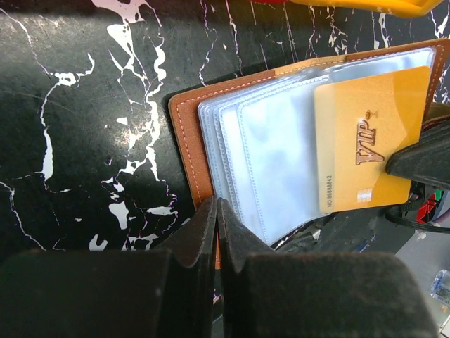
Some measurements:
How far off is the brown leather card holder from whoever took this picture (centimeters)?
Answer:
Depth: 12.6 cm.
